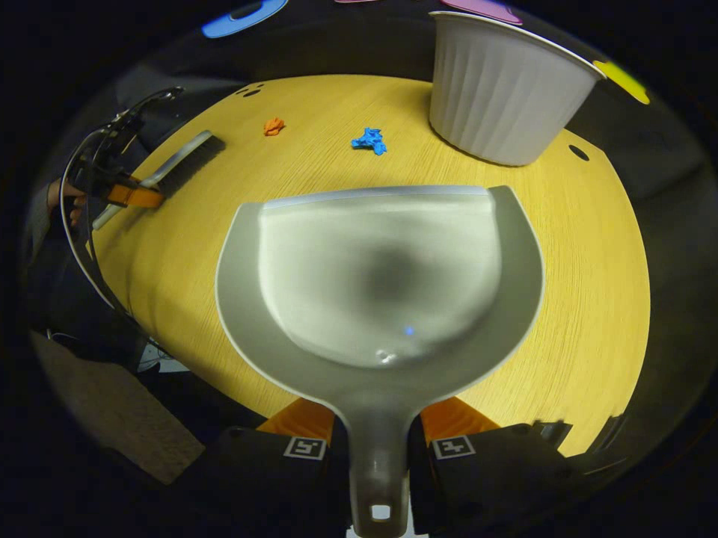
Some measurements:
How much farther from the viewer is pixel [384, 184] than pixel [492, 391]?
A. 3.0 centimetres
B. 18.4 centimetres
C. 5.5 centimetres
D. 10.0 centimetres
D

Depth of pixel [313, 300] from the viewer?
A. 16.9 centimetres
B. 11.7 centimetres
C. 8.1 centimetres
A

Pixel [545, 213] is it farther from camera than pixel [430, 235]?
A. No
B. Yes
B

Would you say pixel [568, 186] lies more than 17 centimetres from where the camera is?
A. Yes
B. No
A

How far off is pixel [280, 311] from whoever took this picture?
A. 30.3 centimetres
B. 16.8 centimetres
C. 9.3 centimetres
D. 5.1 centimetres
B

